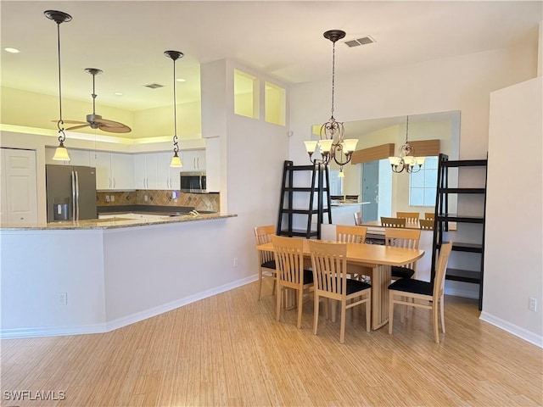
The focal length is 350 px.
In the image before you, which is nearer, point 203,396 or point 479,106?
point 203,396

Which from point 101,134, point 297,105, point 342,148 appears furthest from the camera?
point 101,134

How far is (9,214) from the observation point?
5.32 metres

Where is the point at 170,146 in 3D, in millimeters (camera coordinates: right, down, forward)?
(-1890, -1077, 6641)

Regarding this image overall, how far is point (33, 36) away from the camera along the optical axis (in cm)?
392

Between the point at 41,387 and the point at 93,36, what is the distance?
3473 mm

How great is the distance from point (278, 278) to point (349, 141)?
165cm

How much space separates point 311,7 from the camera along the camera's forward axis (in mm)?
3275

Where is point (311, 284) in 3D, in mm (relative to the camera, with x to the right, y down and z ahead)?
(434, 873, 3805)

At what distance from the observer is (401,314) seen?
159 inches

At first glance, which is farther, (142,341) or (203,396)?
(142,341)

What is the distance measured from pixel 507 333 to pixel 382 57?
3.50 m

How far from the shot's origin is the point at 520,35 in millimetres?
3904

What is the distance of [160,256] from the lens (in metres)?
4.16

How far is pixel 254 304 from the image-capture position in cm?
441

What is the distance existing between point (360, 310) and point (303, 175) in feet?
8.46

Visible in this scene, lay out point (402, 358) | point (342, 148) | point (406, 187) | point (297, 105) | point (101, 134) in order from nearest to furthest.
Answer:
point (402, 358)
point (342, 148)
point (406, 187)
point (297, 105)
point (101, 134)

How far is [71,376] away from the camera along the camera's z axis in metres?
2.74

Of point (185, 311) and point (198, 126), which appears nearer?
point (185, 311)

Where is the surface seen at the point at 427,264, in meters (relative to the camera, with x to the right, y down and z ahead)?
(2.15, 0.84, 4.88)

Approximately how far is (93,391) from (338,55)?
4.38m

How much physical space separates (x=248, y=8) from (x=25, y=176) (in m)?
4.47

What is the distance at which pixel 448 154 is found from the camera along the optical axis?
4.69 meters
